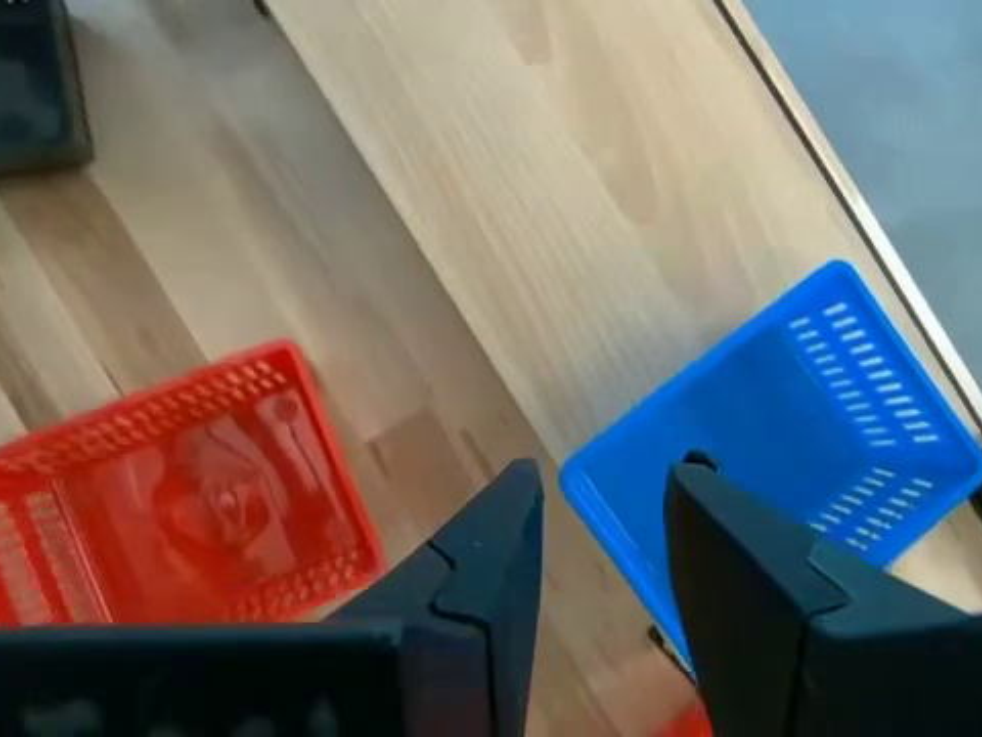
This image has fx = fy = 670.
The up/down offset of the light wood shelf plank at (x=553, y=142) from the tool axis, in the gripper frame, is 4.7 cm up.
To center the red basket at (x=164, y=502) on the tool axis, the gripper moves 19.6 cm to the left and 11.7 cm down.
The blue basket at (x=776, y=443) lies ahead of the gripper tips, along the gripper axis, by 20.4 cm.
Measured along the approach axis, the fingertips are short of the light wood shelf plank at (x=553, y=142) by 24.7 cm.
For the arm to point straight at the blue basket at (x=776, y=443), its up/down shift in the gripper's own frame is 9.5 cm down.
